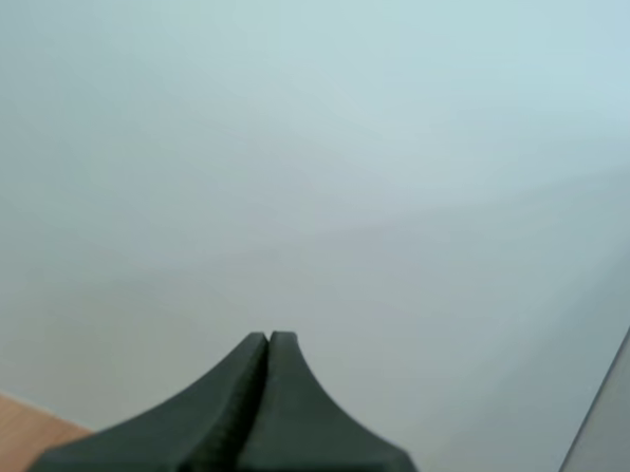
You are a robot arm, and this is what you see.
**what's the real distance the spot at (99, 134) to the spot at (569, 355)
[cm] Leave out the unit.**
62.4

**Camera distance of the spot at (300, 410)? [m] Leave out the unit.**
0.070

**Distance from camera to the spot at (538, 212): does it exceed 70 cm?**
no

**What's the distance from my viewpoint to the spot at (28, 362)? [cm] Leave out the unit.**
47.5

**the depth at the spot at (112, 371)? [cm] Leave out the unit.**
48.0

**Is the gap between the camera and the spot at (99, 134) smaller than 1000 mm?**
yes

